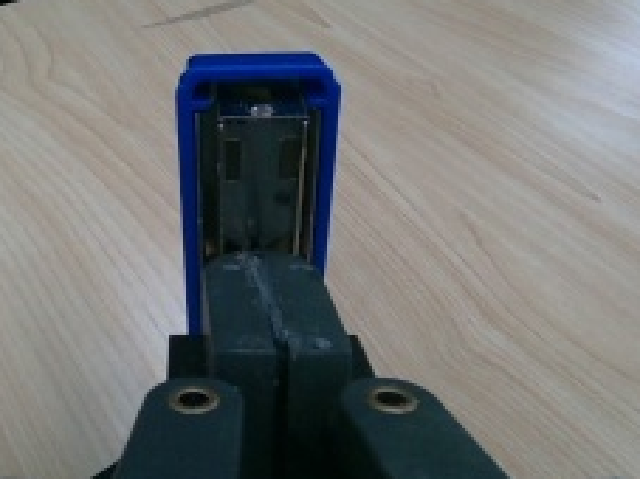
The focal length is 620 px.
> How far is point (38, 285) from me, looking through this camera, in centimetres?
It's about 21.6 centimeters away.
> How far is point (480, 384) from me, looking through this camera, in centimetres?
It's about 21.6 centimeters away.
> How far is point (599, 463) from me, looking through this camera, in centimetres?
It's about 20.3 centimeters away.
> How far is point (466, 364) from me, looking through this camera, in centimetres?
It's about 22.1 centimeters away.
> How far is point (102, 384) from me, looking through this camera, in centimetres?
It's about 19.3 centimeters away.
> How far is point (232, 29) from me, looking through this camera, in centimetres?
It's about 36.0 centimeters away.
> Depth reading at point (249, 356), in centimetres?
It's about 7.7 centimeters away.
